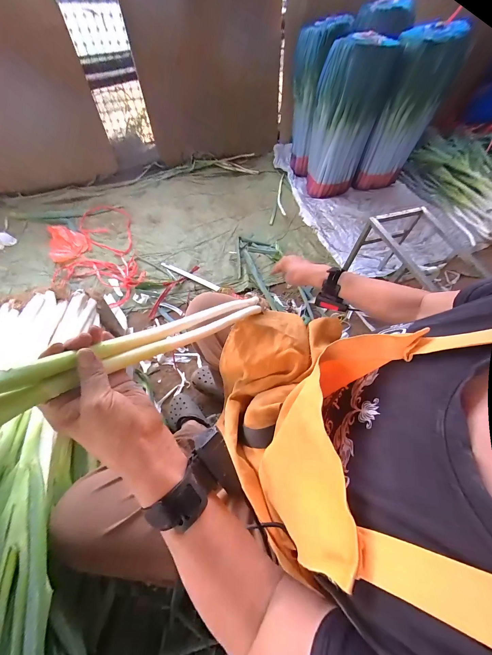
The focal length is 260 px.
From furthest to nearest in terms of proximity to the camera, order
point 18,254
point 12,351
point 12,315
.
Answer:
point 18,254 → point 12,315 → point 12,351

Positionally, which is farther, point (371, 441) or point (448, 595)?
point (371, 441)

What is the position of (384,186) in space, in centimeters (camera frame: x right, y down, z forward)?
(88.6, -90.2, 164.5)

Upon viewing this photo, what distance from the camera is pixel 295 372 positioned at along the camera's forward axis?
0.451 meters

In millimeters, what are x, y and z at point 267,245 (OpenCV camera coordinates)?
(106, -408, 1285)

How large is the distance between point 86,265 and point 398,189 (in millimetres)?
1840

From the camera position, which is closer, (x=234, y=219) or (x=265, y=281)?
(x=265, y=281)

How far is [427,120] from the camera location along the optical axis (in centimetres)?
131.5

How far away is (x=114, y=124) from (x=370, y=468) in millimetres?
2181

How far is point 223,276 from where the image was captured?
121.6cm

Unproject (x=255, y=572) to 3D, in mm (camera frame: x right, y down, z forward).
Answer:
(9, 236, 248)

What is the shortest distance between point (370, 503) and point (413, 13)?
2.001 m

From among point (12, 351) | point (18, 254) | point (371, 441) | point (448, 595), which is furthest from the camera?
point (18, 254)

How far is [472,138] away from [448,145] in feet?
0.654

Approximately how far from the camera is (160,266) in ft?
4.024

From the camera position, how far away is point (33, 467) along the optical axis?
0.344 metres

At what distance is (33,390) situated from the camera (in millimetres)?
217

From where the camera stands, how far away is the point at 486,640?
0.106m

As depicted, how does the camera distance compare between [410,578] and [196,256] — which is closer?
[410,578]

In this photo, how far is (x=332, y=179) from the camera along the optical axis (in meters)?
1.471

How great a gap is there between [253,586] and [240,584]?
0.014m

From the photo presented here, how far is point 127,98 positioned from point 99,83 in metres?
0.153

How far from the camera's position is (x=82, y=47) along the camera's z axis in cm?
134.0
